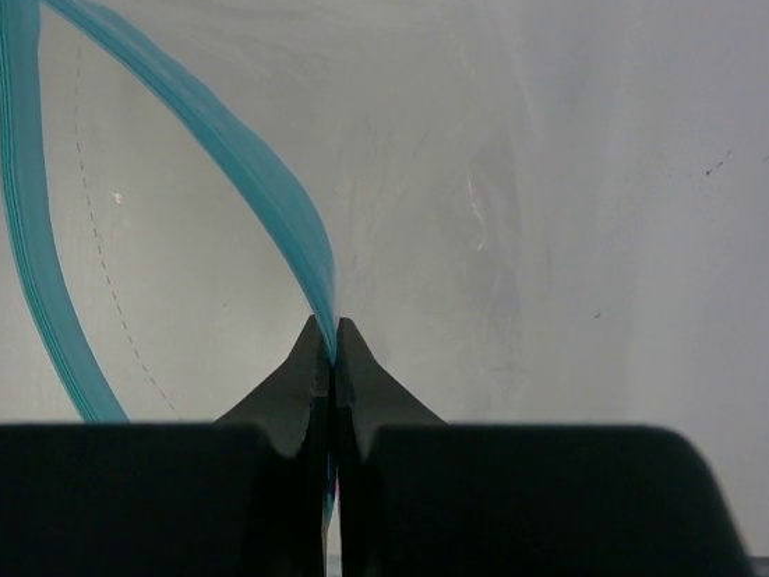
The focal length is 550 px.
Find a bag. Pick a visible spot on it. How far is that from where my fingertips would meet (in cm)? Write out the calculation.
Where the fingertips would meet: at (331, 330), depth ≈ 14.9 cm
Bag: at (349, 106), depth ≈ 33.1 cm
Forward = object depth - fingertip depth = 33.1 - 14.9 = 18.2 cm
Right of the fingertips ≈ 0.9 cm
Down from the fingertips ≈ -11.1 cm
Total distance = sqrt(forward^2 + right^2 + down^2) = sqrt(18.2^2 + 0.9^2 + (-11.1)^2) = 21.3 cm
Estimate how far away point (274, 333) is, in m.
0.354
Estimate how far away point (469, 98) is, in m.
0.338
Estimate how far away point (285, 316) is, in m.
0.352
